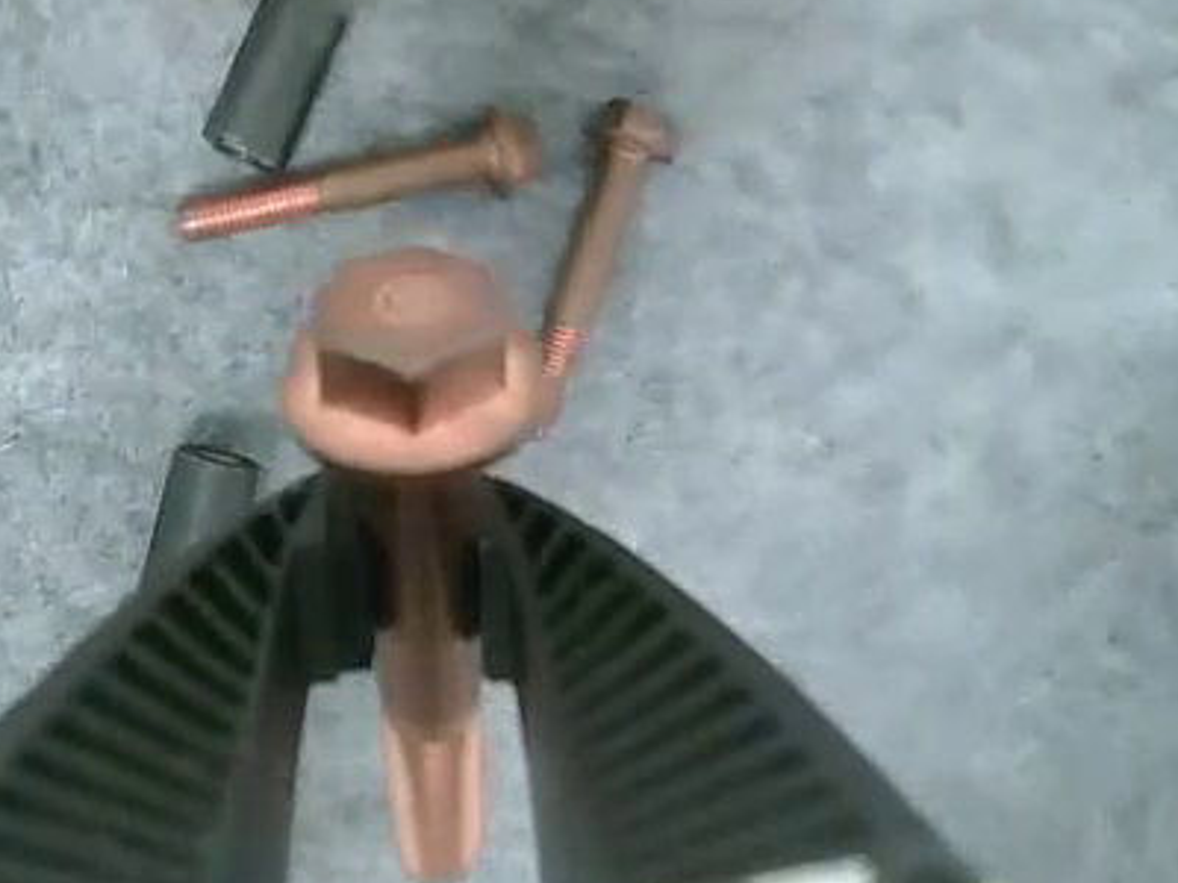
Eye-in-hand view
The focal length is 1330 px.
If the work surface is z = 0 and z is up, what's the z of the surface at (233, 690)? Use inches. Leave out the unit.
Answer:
7.1
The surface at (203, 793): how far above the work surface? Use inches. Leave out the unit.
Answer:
7.5
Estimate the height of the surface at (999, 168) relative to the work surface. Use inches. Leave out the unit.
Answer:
0.0
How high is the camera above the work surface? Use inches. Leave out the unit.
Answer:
10.9
